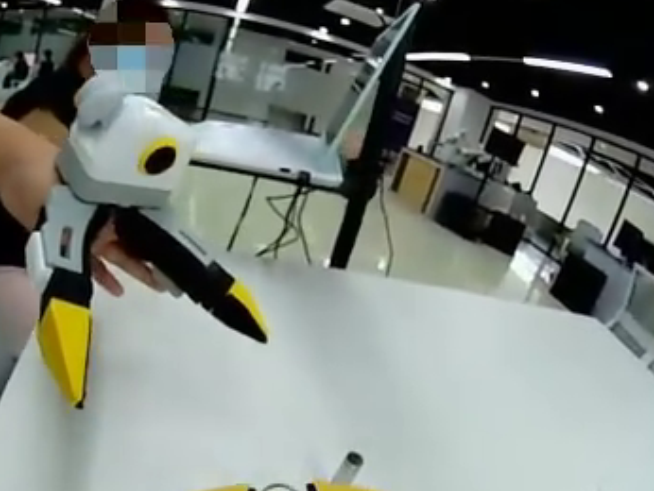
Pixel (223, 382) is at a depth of 31.5cm.
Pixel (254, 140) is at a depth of 59.5cm.
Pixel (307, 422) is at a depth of 30.4cm.
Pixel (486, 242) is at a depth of 493.1cm.
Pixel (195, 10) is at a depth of 482.3cm.
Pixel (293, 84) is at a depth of 520.1cm.
